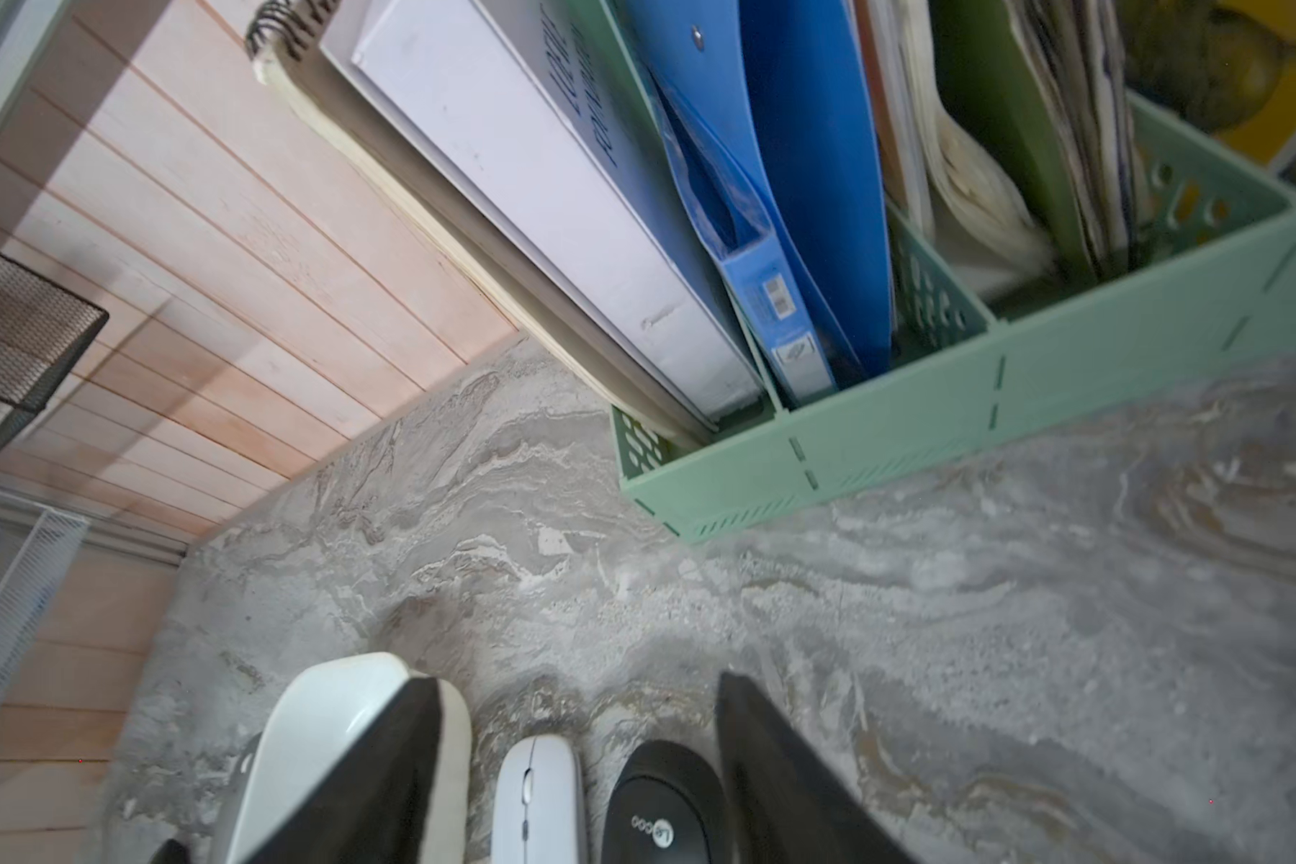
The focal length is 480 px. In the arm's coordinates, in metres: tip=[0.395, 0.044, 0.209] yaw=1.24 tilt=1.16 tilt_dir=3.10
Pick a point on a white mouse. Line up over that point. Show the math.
White mouse: at (539, 796)
Spot straight below the gripper: (814, 755)
Error right in the picture ≈ -0.145 m
Error up in the picture ≈ -0.016 m
Picture right, in the arm's axes = (cos(yaw), sin(yaw)) = (cos(1.24), sin(1.24)) = (0.325, 0.946)
Picture up, in the arm's axes = (-sin(yaw), cos(yaw)) = (-0.946, 0.325)
Move = error right * picture right + error up * picture up = -0.145 * (0.325, 0.946) + (-0.016) * (-0.946, 0.325) = (-0.032, -0.142) m
Goal = tip + move = (0.395, 0.044) + (-0.032, -0.142) = (0.363, -0.098) m
Length of the move = sqrt((-0.032)^2 + (-0.142)^2) = 0.146 m
Lined up before the move (within 0.02 m)? 0.146 >= 0.02, so no
